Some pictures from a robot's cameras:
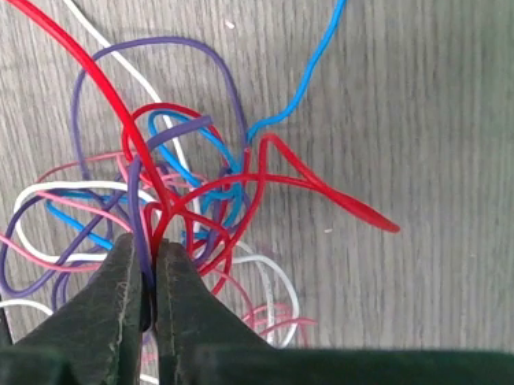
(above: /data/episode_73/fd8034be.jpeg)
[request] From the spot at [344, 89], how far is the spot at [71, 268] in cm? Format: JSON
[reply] {"answer_cm": 11.6}
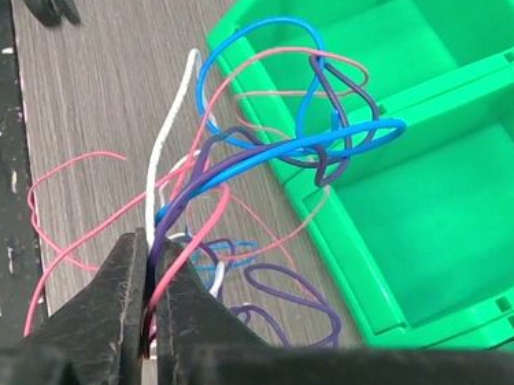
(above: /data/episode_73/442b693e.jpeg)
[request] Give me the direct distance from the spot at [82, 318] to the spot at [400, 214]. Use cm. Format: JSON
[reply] {"answer_cm": 35.0}
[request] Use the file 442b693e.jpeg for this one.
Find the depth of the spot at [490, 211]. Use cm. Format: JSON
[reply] {"answer_cm": 42.5}
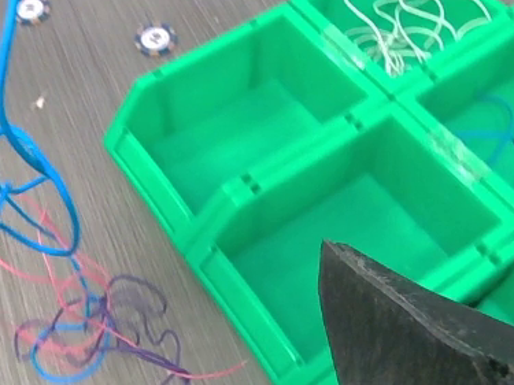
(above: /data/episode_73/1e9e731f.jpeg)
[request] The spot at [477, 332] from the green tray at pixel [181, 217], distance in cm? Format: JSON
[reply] {"answer_cm": 34.1}
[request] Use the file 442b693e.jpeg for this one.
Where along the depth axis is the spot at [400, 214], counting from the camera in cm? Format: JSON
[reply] {"answer_cm": 41.7}
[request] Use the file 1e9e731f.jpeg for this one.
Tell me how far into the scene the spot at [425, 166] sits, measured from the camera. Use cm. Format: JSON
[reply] {"answer_cm": 43.3}
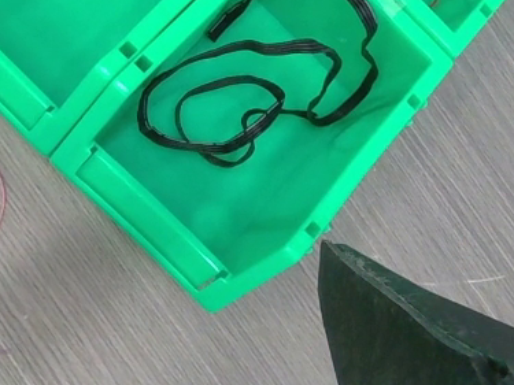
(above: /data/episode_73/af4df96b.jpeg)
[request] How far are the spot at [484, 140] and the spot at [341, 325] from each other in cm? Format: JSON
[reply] {"answer_cm": 33.3}
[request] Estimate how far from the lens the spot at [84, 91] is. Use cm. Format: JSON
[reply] {"answer_cm": 27.2}
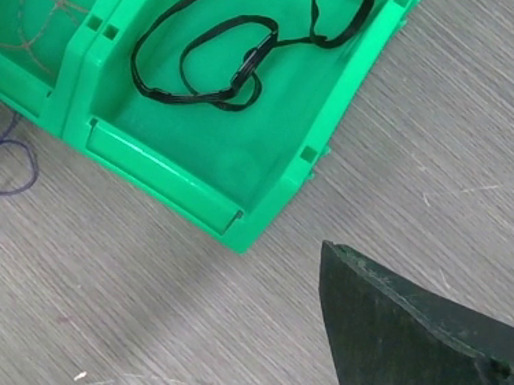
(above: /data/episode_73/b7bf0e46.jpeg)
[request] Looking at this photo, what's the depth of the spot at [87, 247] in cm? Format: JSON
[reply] {"answer_cm": 35.4}
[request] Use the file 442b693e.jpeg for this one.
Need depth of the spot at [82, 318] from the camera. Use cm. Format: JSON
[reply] {"answer_cm": 8.9}
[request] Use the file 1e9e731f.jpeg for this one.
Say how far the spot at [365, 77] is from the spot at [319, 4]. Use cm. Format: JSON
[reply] {"answer_cm": 9.4}
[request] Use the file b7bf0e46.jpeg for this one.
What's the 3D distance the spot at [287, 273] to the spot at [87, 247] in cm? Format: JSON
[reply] {"answer_cm": 12.3}
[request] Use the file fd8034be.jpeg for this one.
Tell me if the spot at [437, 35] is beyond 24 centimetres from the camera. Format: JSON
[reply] {"answer": false}
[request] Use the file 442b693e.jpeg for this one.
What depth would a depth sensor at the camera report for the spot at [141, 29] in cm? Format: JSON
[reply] {"answer_cm": 45.1}
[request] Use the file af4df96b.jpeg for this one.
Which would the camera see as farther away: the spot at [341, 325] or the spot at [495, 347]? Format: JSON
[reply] {"answer": "spot at [341, 325]"}
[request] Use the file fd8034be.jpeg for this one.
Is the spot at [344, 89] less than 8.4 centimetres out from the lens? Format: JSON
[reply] {"answer": false}
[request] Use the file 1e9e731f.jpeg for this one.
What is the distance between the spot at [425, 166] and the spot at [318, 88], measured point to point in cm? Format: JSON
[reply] {"answer_cm": 11.1}
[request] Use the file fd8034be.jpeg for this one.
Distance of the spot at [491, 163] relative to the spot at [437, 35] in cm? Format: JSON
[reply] {"answer_cm": 4.4}
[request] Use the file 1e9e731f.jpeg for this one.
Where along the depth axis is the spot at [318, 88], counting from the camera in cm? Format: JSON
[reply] {"answer_cm": 49.2}
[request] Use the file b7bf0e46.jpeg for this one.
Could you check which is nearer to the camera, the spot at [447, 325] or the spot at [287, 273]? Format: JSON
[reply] {"answer": "spot at [447, 325]"}
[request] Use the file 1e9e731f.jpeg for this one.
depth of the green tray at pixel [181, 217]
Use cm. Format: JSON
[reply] {"answer_cm": 42.4}
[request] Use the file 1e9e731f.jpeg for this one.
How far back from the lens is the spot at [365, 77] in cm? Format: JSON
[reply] {"answer_cm": 44.9}
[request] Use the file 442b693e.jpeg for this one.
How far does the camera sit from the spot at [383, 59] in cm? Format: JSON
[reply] {"answer_cm": 45.9}
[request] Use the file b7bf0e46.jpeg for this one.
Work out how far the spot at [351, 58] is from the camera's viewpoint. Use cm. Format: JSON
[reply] {"answer_cm": 29.5}
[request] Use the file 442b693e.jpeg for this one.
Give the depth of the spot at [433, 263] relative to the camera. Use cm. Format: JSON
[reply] {"answer_cm": 40.8}
